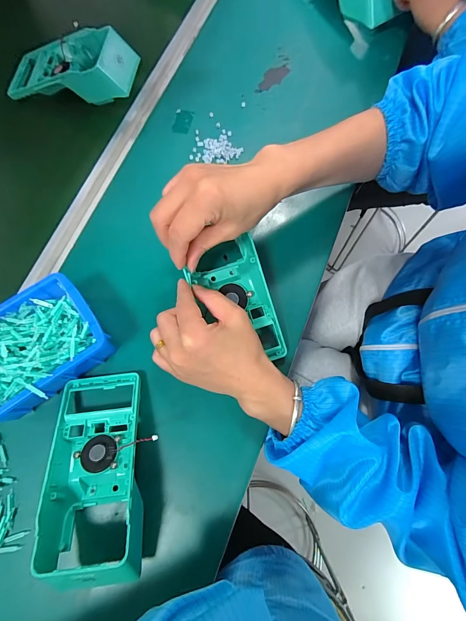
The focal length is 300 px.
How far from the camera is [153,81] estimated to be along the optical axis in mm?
473

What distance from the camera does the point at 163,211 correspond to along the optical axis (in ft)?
0.912

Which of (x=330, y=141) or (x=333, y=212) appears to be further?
(x=333, y=212)

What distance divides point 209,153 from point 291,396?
335 millimetres

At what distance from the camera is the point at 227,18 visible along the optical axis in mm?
515

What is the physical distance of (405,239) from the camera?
3.765 ft

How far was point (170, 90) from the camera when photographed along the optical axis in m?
0.457

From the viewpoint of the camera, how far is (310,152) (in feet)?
0.997

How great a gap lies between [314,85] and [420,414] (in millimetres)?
482

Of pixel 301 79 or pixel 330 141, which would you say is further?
pixel 301 79

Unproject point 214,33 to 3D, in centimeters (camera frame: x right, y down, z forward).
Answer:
(-2.6, -41.9, 50.2)

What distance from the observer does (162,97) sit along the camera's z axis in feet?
1.492

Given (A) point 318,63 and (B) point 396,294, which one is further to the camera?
(A) point 318,63

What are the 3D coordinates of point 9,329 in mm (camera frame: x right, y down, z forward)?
(-213, 22, 293)

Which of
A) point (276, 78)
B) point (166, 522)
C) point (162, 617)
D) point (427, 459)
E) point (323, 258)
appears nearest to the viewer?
point (162, 617)

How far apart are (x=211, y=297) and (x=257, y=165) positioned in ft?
0.432

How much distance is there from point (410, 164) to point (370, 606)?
1310 millimetres

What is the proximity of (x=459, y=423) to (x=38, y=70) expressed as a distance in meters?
0.691

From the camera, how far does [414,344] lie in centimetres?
36.4

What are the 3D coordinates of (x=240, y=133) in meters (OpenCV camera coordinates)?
(0.012, -0.236, 0.434)

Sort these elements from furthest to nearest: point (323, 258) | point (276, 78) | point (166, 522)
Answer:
point (276, 78) > point (323, 258) > point (166, 522)

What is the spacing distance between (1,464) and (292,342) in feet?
1.088

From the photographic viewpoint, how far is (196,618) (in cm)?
18.3
